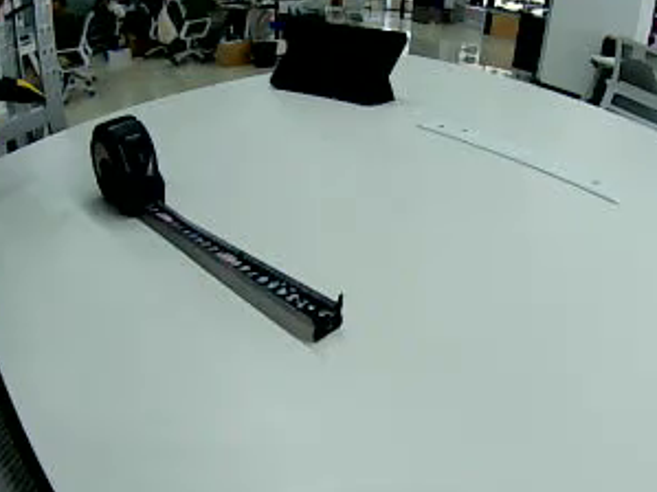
[request] Depth-wise, which is further back, point (409,275) or point (442,51)? Reply in plain English.
[reply] Point (442,51) is farther.
[request] How far is point (475,341) located from point (640,84)? Reply in plain English.
[reply] Around 2.871 metres, point to point.
[request] Checking: how far is point (491,38) from my camera right now? Reply in plain English.
[reply] Approximately 5.449 metres.
[request] Compute the depth of point (152,174) in camera coordinates. Reply in plain English.
[reply] Looks like 0.407 metres.
[request] When you look at this photo, can you tell me which of the two, point (146,225) or point (475,341), is positioned farther away from the camera that took it? Reply in plain English.
[reply] Point (146,225) sits farther back.
[request] What is the distance between the camera and point (640,84)? Reply in plain English.
[reply] The depth is 2.255 metres.
